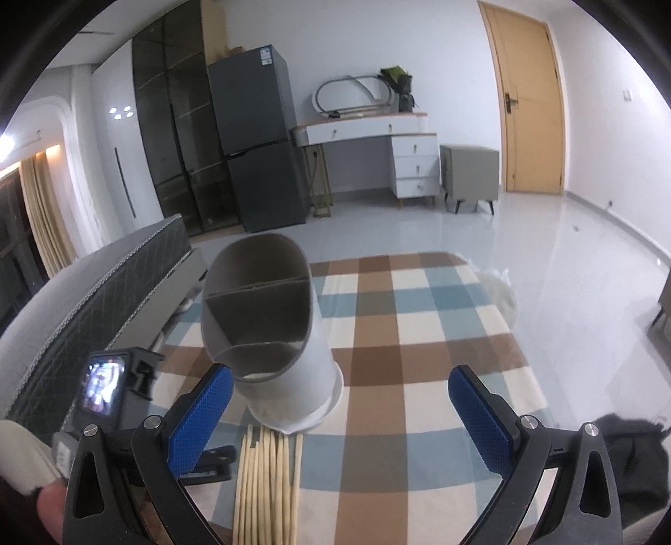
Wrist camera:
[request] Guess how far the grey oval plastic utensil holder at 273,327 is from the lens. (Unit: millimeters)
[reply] About 240 mm.
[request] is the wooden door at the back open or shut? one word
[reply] shut
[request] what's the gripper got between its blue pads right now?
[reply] nothing, it's empty
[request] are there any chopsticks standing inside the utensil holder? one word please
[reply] no
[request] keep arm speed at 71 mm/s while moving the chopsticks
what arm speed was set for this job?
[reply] 71 mm/s
